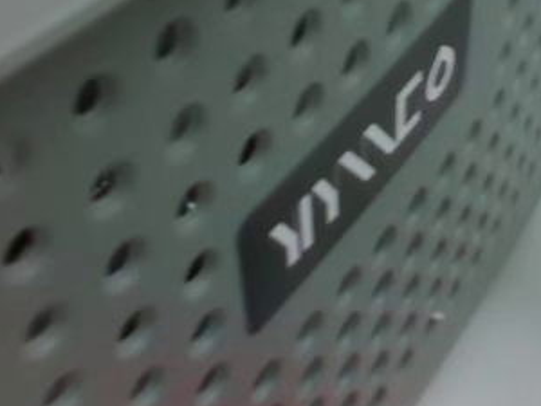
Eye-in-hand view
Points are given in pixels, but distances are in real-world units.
> What distance is there between the spot at pixel (240, 401) and the spot at pixel (179, 376)?
Just about 0.019 meters.
> how about the spot at pixel (179, 376), is it farther than 0.054 meters from the camera
Yes
> Range to the spot at pixel (509, 381)?
Around 0.242 meters.
> How far back from the lens is the spot at pixel (199, 40)?
The camera is 0.107 meters from the spot at pixel (199, 40).
> What's the depth to the spot at pixel (495, 286)?
Approximately 0.261 meters.
